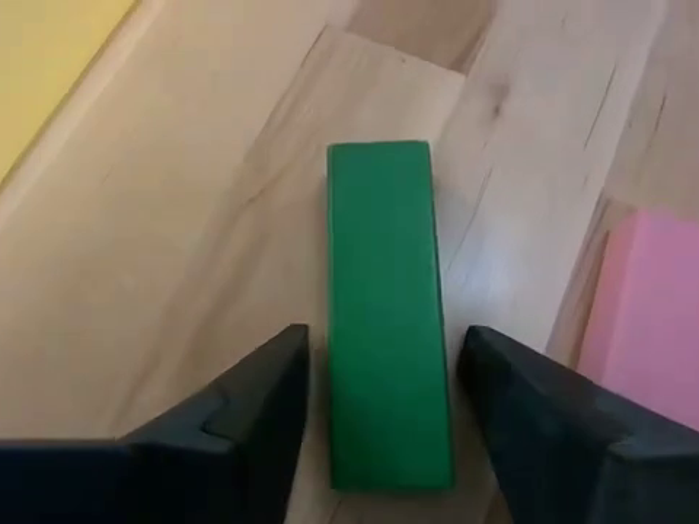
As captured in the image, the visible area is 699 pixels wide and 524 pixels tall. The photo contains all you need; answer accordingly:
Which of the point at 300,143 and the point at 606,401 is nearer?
the point at 606,401

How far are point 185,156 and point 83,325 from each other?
0.043 m

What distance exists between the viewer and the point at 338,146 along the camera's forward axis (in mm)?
91

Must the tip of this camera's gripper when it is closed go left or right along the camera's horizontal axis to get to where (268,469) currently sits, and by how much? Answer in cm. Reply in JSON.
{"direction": "left", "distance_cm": 2.3}

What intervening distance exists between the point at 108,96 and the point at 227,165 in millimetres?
35

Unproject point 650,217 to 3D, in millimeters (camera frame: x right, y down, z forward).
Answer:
(58, -9, 90)

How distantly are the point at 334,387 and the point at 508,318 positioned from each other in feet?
0.131

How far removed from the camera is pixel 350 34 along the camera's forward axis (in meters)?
0.114

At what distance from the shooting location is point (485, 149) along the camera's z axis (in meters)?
0.106

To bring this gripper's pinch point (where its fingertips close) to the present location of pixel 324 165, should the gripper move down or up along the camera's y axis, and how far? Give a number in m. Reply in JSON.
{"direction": "up", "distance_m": 0.042}

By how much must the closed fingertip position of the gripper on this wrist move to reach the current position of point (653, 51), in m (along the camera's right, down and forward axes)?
(0.061, -0.070, 0.002)

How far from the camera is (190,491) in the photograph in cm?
4.3

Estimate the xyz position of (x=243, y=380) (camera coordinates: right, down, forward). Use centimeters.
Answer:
(-1.6, 1.9, 7.3)

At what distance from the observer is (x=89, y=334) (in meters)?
0.098

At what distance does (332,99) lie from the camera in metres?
0.110

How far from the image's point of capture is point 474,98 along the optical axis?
0.109 meters

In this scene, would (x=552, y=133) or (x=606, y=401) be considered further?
(x=552, y=133)

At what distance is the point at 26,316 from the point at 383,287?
0.250 feet

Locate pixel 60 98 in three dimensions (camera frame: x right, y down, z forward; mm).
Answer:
(-69, -39, 112)

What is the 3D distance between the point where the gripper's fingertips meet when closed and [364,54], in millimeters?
70

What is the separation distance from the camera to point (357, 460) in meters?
0.078

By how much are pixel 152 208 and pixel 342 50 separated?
0.190 ft

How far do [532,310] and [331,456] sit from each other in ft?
0.163

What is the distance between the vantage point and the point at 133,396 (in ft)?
0.310

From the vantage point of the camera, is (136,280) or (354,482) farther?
(136,280)
